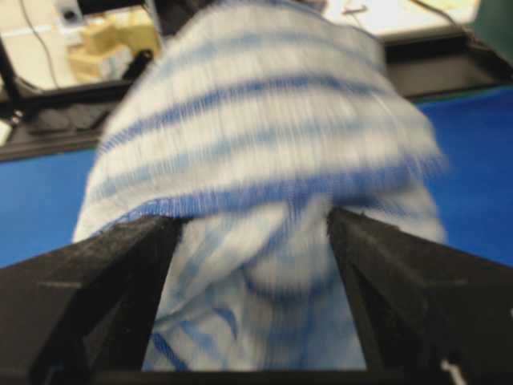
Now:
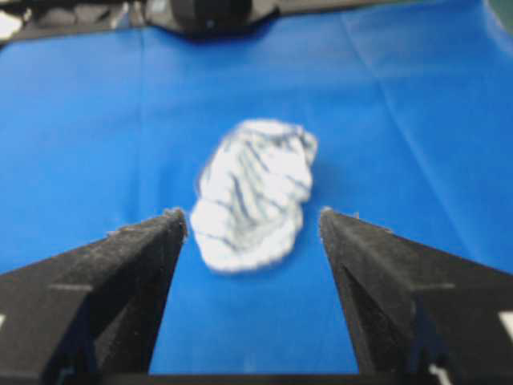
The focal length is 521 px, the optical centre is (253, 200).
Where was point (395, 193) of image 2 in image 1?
out of view
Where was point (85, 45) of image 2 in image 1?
[78, 161]
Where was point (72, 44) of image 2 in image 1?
[63, 161]
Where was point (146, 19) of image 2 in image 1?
hidden
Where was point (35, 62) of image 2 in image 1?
[19, 189]
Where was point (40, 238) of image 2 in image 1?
out of view
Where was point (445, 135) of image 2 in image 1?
out of view
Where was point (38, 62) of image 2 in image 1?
[23, 188]
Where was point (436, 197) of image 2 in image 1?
out of view
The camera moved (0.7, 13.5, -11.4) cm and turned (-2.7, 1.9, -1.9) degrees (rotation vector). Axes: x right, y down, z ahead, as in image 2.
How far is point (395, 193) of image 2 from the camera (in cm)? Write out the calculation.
In image 1: out of view, so can't triangulate
Depth ≈ 47.6 cm
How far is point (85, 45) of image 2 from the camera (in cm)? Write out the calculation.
In image 1: (78, 161)
Lens distortion: small
With the camera's turn undone = (78, 161) rotated by (2.7, -1.9, 1.9) degrees = (59, 129)
Parallax in y = 129 − 45 = 84 px
Pixels from centre = 129 − 200 = -71 px
Depth = (focal length × move down − pixels from centre × move ahead) ÷ parallax = (521 × 13.5 − (-71) × (-11.4)) ÷ 84 = (7033.5 − 809.4) ÷ 84 = 6224.1 ÷ 84 = 74.1 cm
